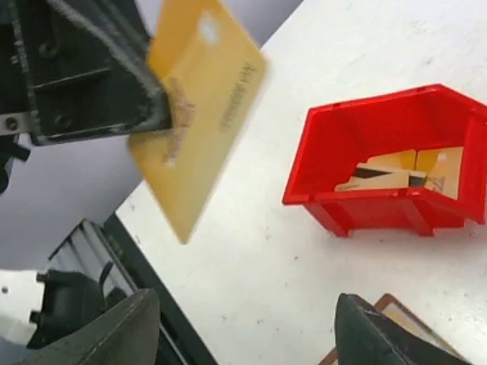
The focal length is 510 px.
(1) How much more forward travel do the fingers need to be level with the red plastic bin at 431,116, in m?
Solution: 0.324
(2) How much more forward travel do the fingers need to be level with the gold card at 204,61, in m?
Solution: 0.058
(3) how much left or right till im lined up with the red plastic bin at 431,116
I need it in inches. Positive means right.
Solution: +6.8
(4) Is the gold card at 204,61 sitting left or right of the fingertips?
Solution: left
